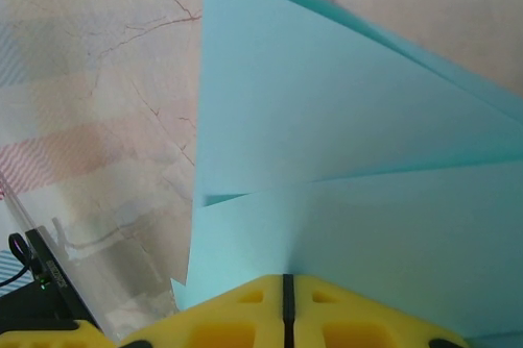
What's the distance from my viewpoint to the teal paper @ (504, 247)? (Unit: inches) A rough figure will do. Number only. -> 2
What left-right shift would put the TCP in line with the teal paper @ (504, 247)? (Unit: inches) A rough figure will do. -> right by 1
